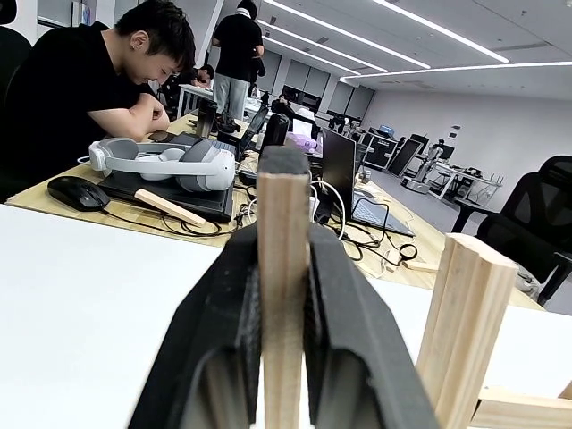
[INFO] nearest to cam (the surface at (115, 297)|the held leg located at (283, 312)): The held leg located at (283, 312)
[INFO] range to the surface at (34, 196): 47.8 cm
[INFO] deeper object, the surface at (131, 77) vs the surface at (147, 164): The surface at (131, 77)
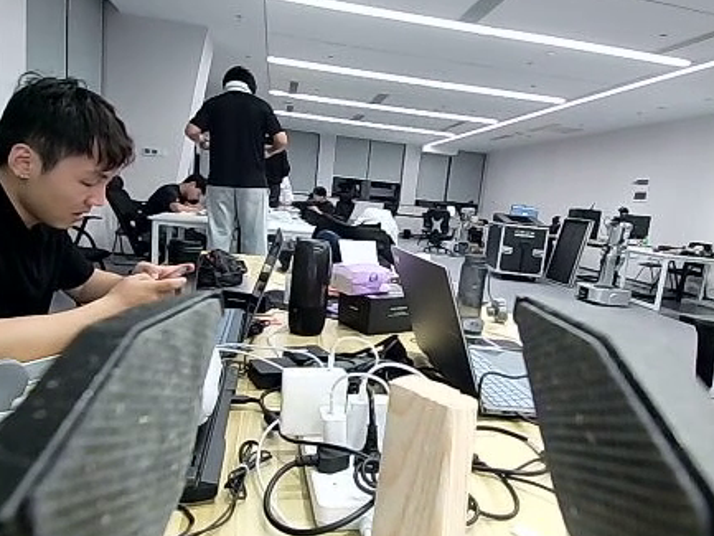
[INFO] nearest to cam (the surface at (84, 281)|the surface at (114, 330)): The surface at (114, 330)
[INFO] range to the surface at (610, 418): 6.3 cm
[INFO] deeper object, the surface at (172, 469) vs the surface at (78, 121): The surface at (78, 121)
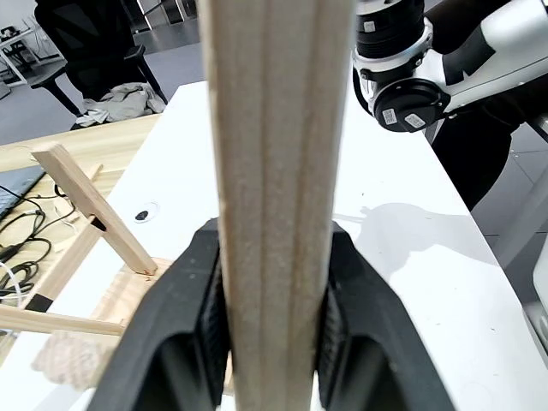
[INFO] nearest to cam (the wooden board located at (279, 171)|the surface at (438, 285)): The wooden board located at (279, 171)
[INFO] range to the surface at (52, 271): 28.4 cm
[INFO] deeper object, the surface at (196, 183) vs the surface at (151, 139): The surface at (151, 139)
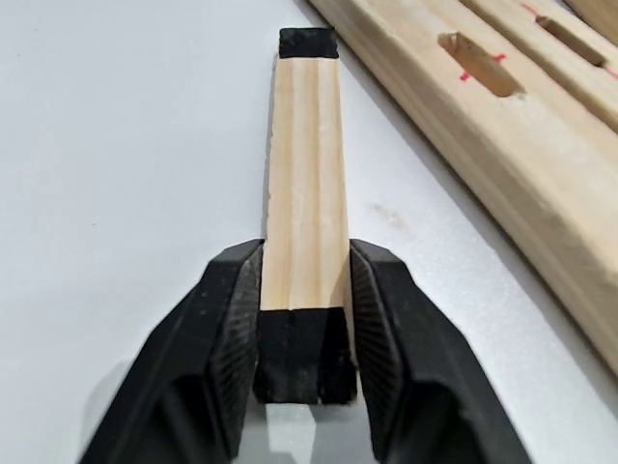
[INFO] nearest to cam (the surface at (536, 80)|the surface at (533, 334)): The surface at (533, 334)
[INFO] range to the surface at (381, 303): 6.4 cm
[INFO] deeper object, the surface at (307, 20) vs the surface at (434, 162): The surface at (307, 20)
